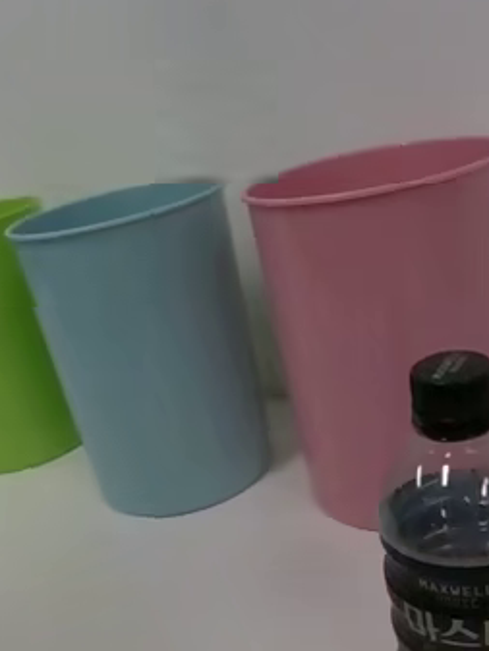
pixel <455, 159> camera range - 0.52 m
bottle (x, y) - <468, 570>
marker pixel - no marker in this image
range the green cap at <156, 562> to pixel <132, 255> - no green cap in this image
